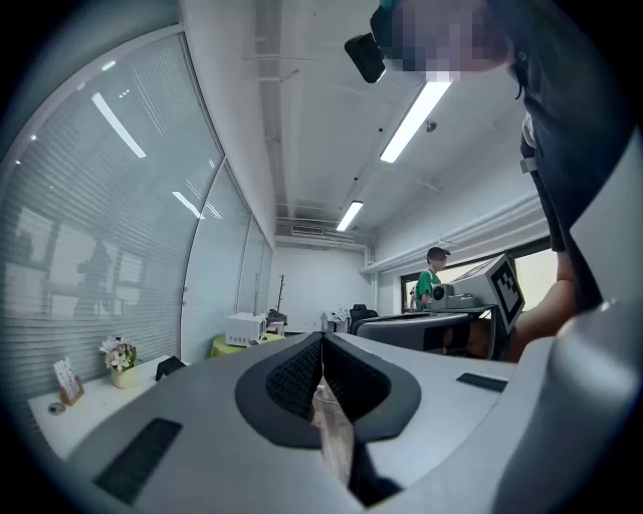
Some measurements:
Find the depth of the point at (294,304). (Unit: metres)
~3.848 m.
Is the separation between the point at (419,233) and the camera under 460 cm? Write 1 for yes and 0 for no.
1
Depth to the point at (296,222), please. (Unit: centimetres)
~404.2 cm.
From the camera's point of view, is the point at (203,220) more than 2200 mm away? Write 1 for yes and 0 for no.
0
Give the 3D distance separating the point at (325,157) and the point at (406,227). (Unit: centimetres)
~221.3 cm.
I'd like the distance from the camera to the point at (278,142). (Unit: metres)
~2.029 m.
